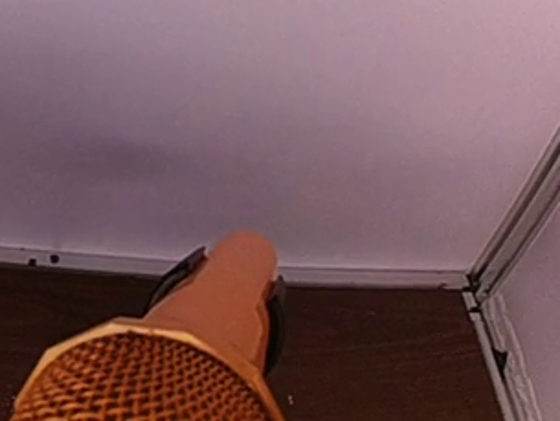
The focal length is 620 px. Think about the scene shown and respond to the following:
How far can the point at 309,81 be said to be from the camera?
1.674 feet

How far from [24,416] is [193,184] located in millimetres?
495

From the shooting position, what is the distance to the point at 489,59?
51.7 cm

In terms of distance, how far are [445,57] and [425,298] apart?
0.28 meters

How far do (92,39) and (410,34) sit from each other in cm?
25.5

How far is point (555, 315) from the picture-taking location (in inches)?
24.52

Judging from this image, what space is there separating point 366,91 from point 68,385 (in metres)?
0.47

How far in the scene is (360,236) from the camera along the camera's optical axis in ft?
2.17

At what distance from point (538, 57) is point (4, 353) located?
1.803ft

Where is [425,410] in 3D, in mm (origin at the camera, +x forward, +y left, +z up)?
(576, -142, -194)

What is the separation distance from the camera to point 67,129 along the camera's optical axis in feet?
1.68

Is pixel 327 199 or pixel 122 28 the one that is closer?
pixel 122 28

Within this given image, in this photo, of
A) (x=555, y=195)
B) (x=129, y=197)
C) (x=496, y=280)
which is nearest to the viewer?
(x=129, y=197)

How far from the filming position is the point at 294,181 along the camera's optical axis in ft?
1.94

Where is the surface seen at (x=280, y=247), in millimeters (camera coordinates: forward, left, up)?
(655, 0, -38)

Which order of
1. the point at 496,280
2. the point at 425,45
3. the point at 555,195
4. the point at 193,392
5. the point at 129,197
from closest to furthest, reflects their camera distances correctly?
the point at 193,392 → the point at 425,45 → the point at 129,197 → the point at 555,195 → the point at 496,280

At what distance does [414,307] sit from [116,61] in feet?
1.32

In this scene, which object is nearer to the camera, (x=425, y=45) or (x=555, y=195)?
(x=425, y=45)

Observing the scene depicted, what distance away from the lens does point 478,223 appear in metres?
0.67

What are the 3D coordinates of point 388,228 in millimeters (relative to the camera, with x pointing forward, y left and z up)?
(657, -115, -20)

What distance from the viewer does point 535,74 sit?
1.757 ft

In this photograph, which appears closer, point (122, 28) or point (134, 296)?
point (122, 28)

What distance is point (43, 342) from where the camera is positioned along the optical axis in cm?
53.2
